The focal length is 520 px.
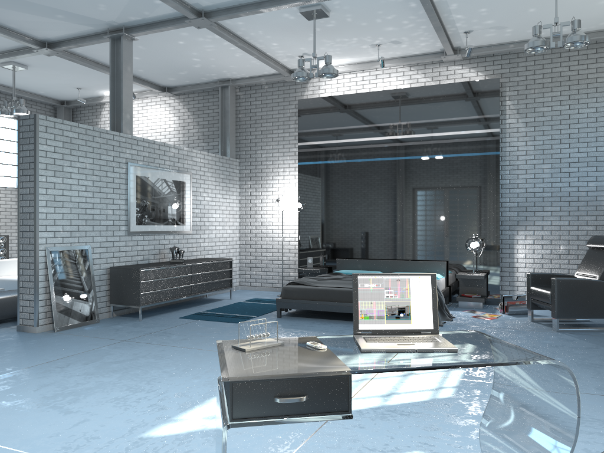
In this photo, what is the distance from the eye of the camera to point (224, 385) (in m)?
2.10

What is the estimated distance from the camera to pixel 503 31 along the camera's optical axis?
747cm

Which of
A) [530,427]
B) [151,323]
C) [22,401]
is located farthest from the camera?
[151,323]

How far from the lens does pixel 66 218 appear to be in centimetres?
634

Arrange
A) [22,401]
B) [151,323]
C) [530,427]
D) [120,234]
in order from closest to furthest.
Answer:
1. [530,427]
2. [22,401]
3. [151,323]
4. [120,234]

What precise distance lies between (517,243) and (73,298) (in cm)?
636

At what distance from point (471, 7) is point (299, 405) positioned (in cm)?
633

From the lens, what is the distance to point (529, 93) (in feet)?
26.2

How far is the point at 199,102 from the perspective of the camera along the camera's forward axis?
10.4m

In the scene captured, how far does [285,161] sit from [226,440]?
8175 millimetres

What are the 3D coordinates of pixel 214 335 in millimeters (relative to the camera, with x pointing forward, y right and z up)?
(5847, -973, -1216)

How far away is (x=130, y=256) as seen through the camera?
734 centimetres

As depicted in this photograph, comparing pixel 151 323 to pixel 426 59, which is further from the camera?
pixel 426 59

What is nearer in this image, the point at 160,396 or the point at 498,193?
the point at 160,396

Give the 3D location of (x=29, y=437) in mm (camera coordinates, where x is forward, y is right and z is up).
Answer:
(3009, -1566, -1217)

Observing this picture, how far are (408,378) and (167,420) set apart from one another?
1.92m

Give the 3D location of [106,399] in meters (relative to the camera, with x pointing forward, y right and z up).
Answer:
(3.67, -1.37, -1.22)

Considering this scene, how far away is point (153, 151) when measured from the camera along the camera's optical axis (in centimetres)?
780

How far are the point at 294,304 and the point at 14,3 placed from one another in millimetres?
5173

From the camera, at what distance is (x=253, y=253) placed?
9.95 m

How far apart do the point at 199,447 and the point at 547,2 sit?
6497 mm

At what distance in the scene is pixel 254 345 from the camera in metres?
2.14

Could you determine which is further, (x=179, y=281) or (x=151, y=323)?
(x=179, y=281)
